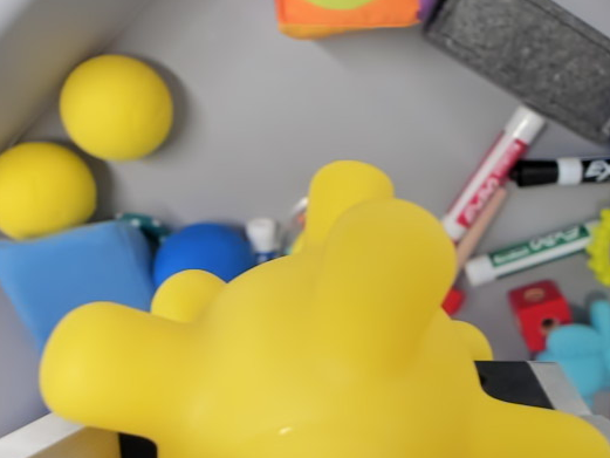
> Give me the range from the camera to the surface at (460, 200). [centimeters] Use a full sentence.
The camera sees the surface at (460, 200) at a depth of 37.9 cm.
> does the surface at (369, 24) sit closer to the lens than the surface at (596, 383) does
Yep
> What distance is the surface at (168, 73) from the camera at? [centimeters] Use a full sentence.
The surface at (168, 73) is at a depth of 37.7 cm.
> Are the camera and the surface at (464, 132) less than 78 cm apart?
Yep
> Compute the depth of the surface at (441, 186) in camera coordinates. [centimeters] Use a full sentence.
The surface at (441, 186) lies at roughly 38.9 cm from the camera.
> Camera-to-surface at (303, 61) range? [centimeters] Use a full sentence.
The photo places the surface at (303, 61) at a depth of 37.0 cm.
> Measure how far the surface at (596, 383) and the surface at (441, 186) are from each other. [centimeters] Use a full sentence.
Measured in 3D, the distance from the surface at (596, 383) to the surface at (441, 186) is 16.4 cm.
